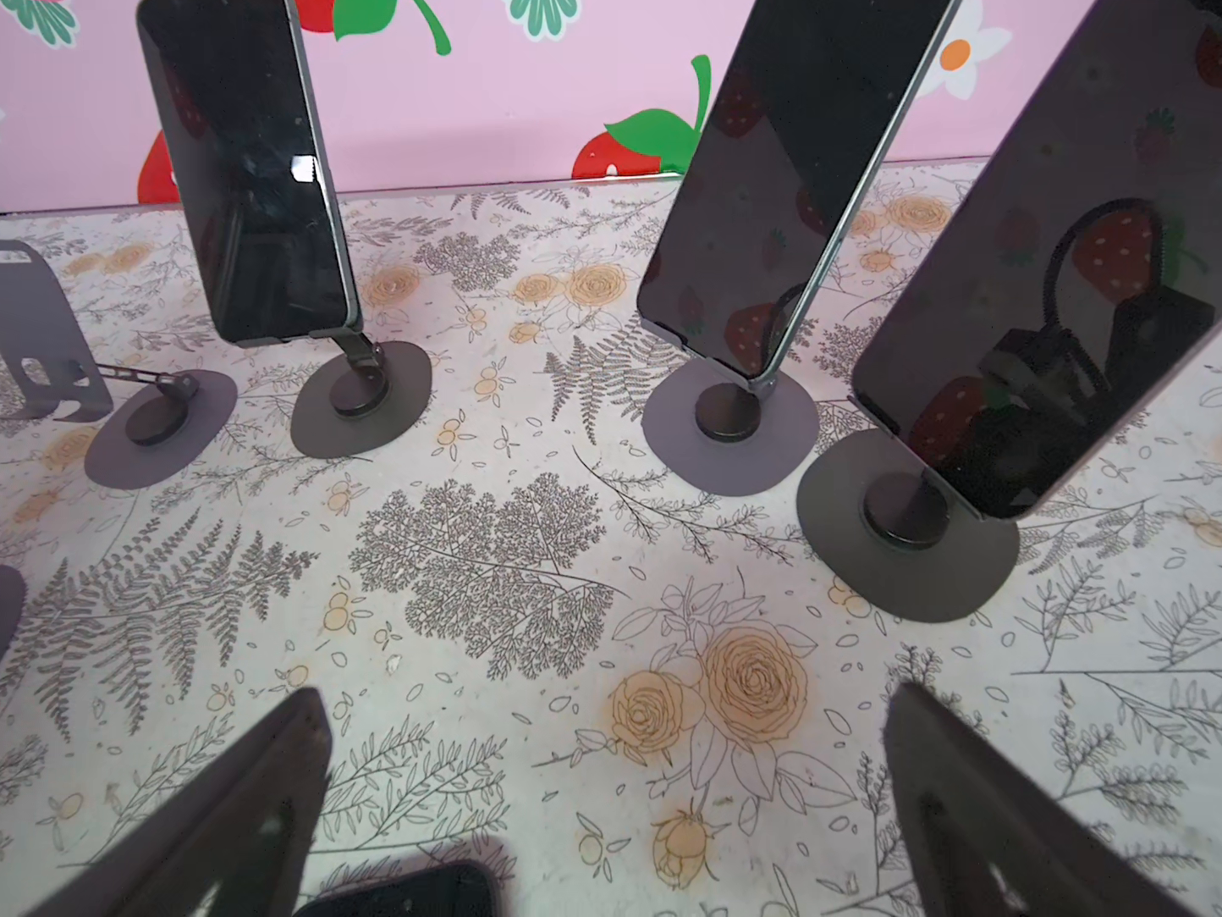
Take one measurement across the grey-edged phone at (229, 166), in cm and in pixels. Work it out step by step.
True size ≈ 7.2 cm
Edge pixels: (175, 178), (322, 146)
Apparent size = √((322 − 175)² + (178 − 146)²) = 150 px
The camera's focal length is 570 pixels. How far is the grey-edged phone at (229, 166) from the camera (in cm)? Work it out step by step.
Depth = focal length × true size ÷ apparent size = 570 × 7.2 ÷ 150 = 27.4 cm
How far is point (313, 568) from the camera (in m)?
0.270
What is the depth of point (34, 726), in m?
0.240
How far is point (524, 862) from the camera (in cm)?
19.0
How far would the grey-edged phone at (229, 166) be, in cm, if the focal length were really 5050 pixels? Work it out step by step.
Depth = focal length × true size ÷ apparent size = 5050 × 7.2 ÷ 150 = 242.4 cm
